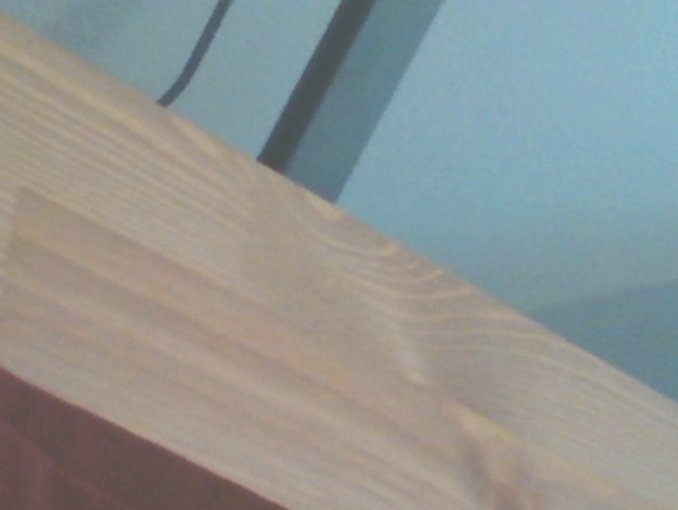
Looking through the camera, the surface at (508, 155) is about 0.826 meters away.
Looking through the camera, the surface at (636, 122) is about 0.805 meters away.
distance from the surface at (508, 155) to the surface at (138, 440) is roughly 0.538 meters
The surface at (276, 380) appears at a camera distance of 0.364 meters.
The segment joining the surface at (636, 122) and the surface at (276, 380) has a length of 0.488 meters.
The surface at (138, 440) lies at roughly 0.316 meters from the camera.
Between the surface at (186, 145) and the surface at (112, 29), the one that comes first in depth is the surface at (186, 145).
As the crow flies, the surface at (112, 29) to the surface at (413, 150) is 0.185 meters.
